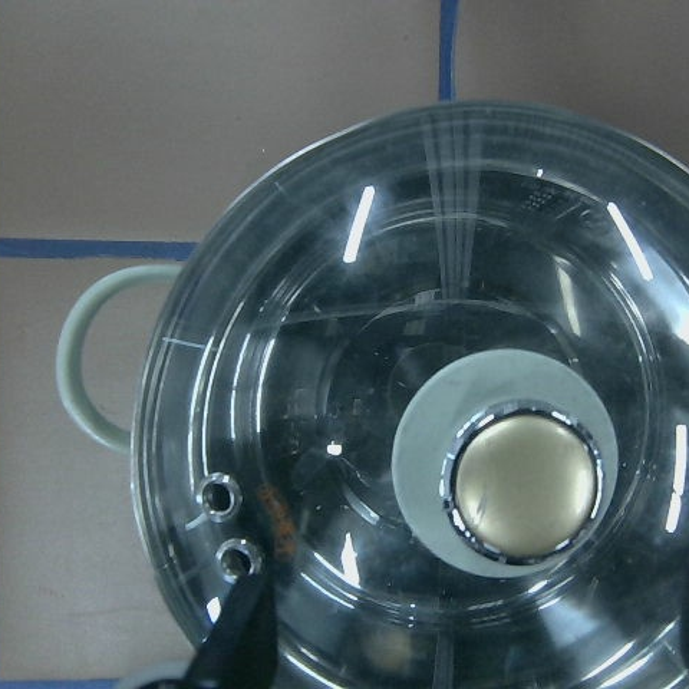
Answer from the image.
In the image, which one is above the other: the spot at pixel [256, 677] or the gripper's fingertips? the gripper's fingertips
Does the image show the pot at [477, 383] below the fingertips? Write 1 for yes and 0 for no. 0
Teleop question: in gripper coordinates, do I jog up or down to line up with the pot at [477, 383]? up
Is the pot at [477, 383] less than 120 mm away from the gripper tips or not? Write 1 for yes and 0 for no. 1
